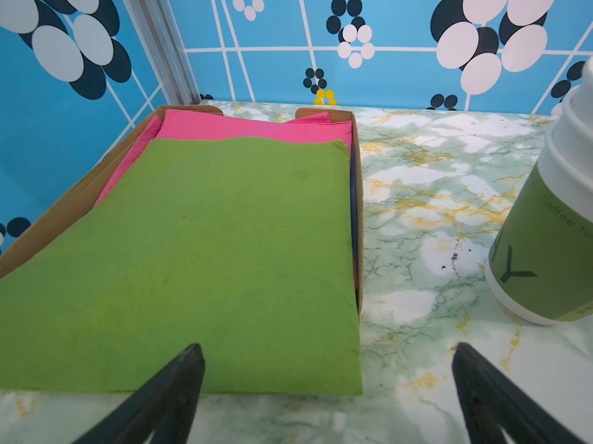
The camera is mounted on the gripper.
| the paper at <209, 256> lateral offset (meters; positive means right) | -0.069 |
